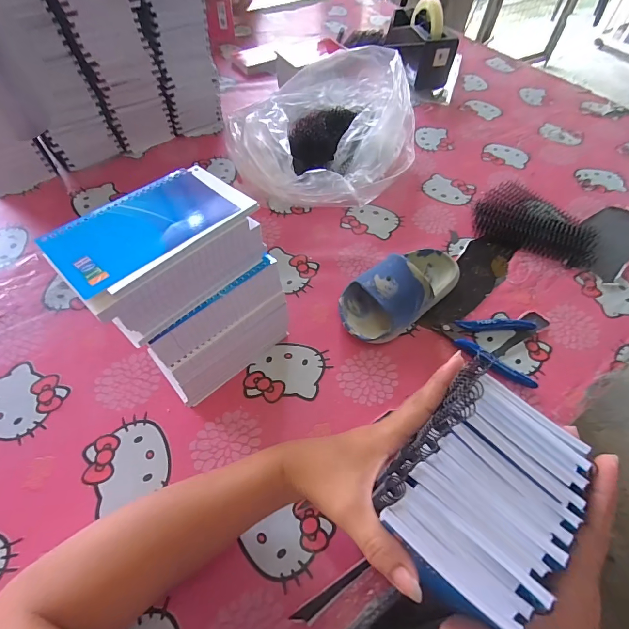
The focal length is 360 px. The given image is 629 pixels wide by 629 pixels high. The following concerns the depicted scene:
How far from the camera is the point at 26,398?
369mm

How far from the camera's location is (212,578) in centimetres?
29.2

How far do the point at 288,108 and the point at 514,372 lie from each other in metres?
0.509

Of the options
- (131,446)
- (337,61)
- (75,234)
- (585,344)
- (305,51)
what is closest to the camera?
(75,234)

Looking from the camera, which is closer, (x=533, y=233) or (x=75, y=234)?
(x=75, y=234)

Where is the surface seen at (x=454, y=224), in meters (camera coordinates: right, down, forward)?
(0.211, -0.135, 0.542)

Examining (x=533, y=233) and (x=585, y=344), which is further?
(x=533, y=233)

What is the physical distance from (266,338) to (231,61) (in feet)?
2.537

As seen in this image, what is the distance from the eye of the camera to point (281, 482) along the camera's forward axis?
10.24 inches

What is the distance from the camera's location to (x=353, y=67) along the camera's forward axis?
0.598 meters

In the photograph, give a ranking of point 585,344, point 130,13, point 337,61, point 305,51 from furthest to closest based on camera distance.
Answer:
point 305,51, point 337,61, point 130,13, point 585,344

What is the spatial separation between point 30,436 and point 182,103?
1.799 ft

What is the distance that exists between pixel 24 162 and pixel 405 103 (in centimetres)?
58.4

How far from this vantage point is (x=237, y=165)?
56.4cm

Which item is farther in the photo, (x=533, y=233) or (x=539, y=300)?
(x=533, y=233)

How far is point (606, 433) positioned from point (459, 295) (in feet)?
4.137

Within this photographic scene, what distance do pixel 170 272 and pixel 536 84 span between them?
0.974m

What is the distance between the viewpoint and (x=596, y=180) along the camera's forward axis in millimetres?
623

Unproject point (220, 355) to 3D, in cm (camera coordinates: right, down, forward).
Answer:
(-9.2, 4.1, 35.6)

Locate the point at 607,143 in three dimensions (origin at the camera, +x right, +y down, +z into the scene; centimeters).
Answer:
(56.1, -32.7, 69.2)

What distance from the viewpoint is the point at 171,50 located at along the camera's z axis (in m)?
0.557

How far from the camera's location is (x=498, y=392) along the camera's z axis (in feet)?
0.825

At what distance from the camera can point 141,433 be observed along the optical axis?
1.168 feet
